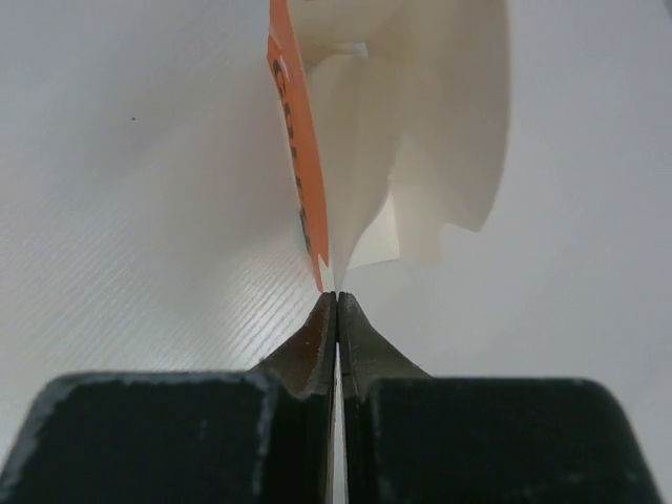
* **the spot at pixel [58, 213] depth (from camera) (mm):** 202
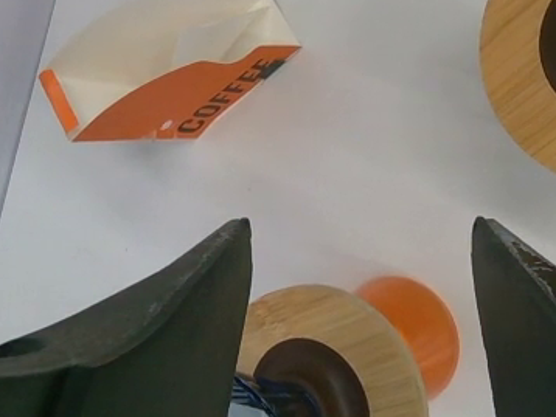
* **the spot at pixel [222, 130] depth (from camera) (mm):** 508
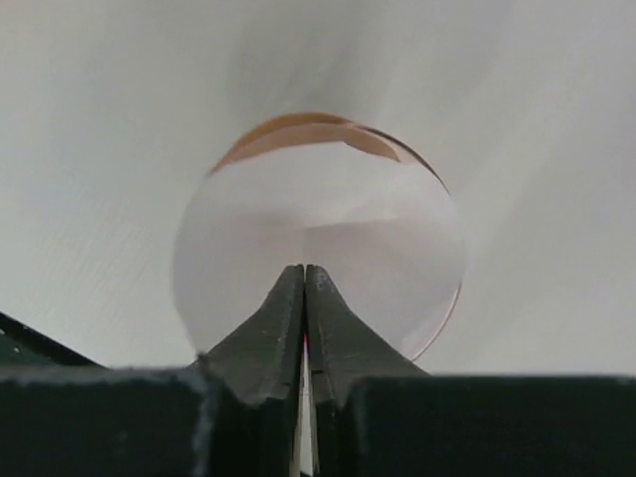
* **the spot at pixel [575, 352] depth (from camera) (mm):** 508
